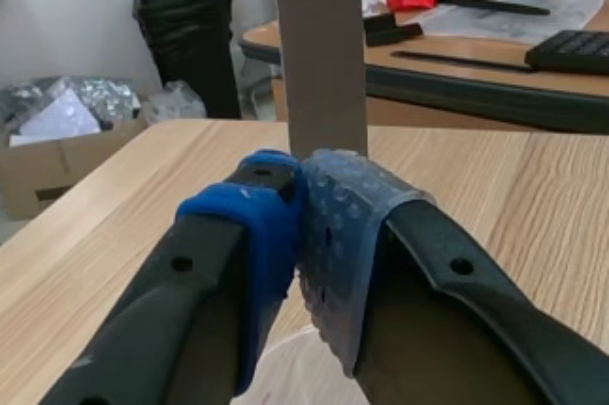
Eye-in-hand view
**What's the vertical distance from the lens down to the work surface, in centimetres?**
Approximately 31.3 cm

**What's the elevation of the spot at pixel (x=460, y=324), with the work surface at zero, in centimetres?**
Approximately 25.3 cm

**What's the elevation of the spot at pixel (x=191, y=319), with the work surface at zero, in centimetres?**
Approximately 26.0 cm

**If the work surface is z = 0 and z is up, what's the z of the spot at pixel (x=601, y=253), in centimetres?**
Approximately 0.0 cm

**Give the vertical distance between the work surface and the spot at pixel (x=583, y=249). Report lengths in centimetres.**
Approximately 0.0 cm

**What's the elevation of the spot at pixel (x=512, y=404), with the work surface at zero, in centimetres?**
Approximately 25.1 cm

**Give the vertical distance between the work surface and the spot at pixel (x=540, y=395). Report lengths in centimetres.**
Approximately 25.6 cm

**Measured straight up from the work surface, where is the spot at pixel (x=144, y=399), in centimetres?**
Approximately 26.3 cm

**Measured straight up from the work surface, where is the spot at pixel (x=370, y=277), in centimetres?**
Approximately 24.7 cm

